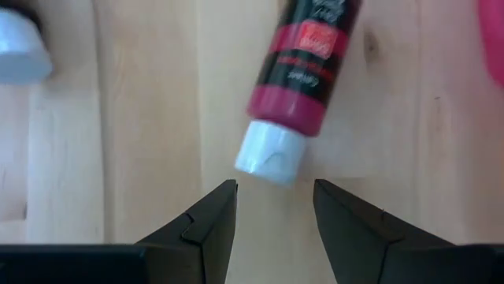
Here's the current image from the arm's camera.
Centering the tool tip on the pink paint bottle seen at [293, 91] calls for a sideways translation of 0.5 centimetres right.
